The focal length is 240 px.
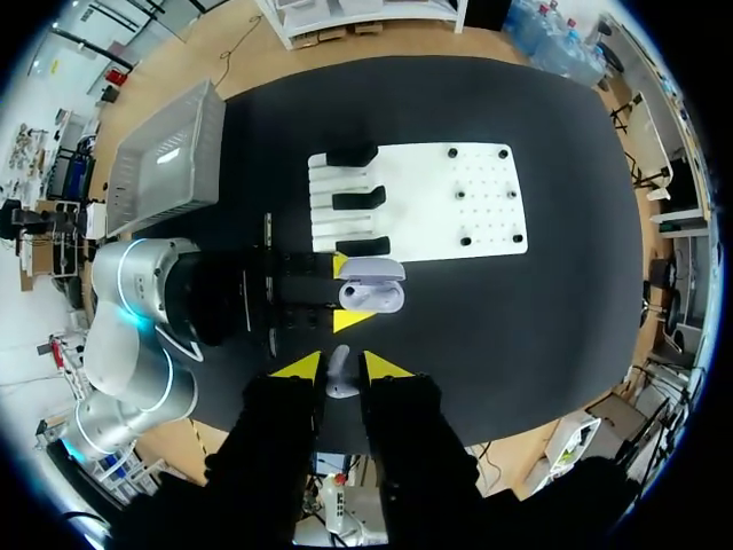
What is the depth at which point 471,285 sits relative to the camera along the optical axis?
0.290 meters

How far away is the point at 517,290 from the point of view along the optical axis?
0.278 meters

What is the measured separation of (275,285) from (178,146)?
440mm

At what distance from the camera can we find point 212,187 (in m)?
0.330

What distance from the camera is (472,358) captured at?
0.293 metres

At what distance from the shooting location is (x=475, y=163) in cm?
27.5

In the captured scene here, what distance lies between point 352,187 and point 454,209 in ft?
0.443

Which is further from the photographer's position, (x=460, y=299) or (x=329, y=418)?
(x=329, y=418)

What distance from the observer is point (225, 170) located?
0.345 metres

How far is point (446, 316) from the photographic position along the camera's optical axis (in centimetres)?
29.8

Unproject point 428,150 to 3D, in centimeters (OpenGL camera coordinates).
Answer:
(10.3, 15.6, -28.6)

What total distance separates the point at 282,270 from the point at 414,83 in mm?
341

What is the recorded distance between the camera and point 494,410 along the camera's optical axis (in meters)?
0.287

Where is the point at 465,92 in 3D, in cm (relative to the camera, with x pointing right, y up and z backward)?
(17.7, 27.4, -27.3)

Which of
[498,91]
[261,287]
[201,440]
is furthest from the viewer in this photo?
[201,440]

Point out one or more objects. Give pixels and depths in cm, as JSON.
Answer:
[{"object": "case", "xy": [376, 287], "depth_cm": 18.1}]

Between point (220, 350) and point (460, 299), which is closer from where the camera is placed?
point (460, 299)

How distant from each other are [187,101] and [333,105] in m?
0.293
